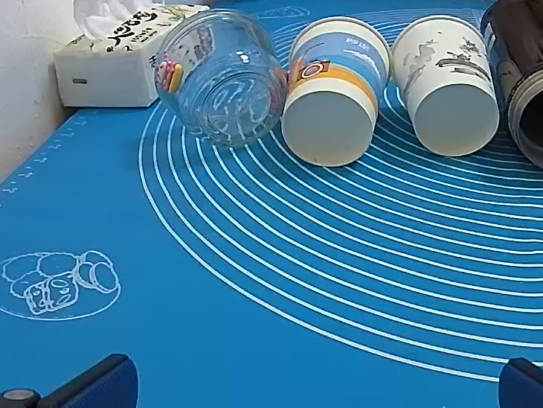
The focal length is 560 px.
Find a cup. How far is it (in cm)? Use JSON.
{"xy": [439, 57], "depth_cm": 30.9}
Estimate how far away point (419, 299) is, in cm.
22.4
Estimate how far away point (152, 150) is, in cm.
34.5
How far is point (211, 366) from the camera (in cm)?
20.1
